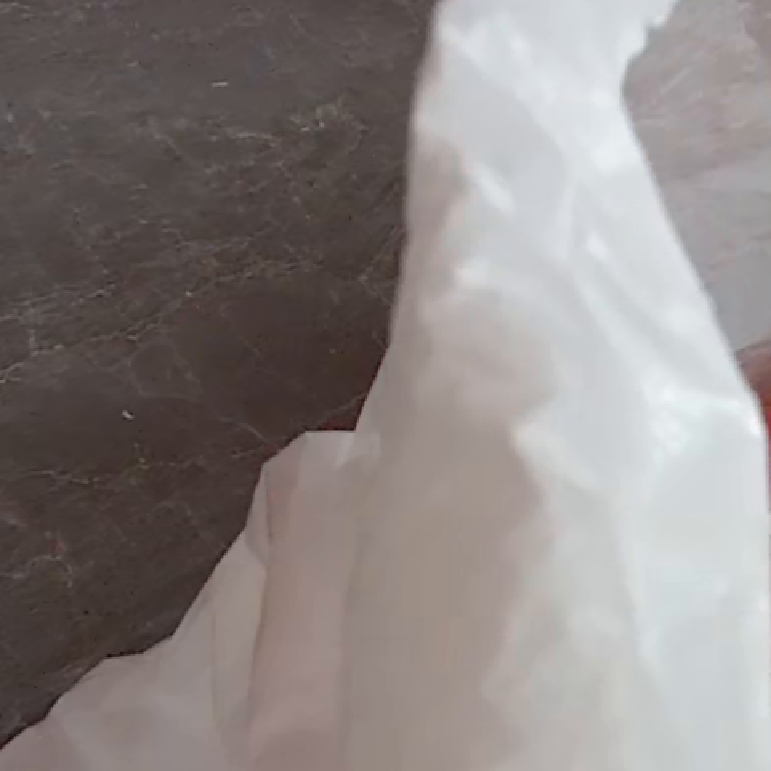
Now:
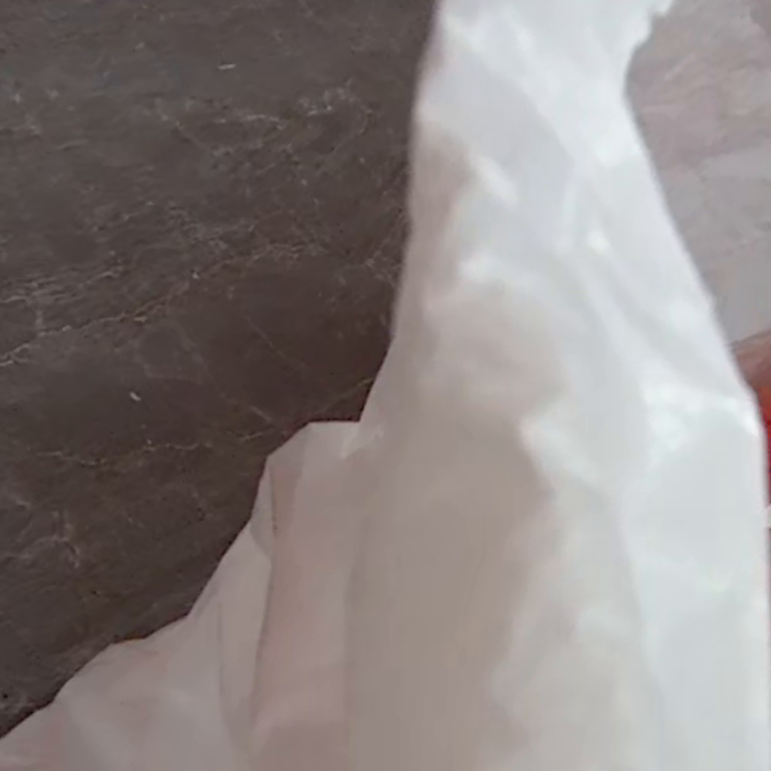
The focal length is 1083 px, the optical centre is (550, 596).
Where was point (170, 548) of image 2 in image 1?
[163, 567]
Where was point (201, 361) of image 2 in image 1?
[193, 379]
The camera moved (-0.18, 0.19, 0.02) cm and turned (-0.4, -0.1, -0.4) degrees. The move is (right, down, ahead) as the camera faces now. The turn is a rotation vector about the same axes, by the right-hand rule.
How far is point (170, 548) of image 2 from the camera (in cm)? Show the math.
Same point in image 1: (163, 567)
Lens distortion: small
With the camera's turn undone = (163, 567) rotated by (0.4, 0.1, 0.4) degrees = (165, 557)
Parallax in y = 557 - 548 = 9 px, too small to triangulate
Depth ≈ 31.9 cm
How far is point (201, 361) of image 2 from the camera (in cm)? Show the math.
Same point in image 1: (193, 379)
Lens distortion: small, but non-square pixels can throw off triangulation
Depth ≈ 35.5 cm
